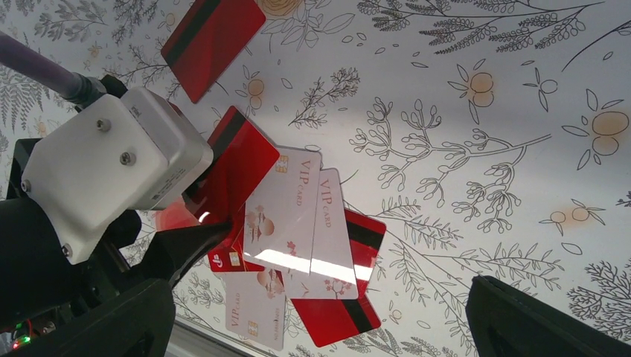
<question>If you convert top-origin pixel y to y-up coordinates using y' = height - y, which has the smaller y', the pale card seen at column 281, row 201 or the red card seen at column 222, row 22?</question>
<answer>the pale card</answer>
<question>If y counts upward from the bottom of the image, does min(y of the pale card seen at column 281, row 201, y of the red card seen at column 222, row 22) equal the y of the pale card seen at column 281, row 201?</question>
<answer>yes</answer>
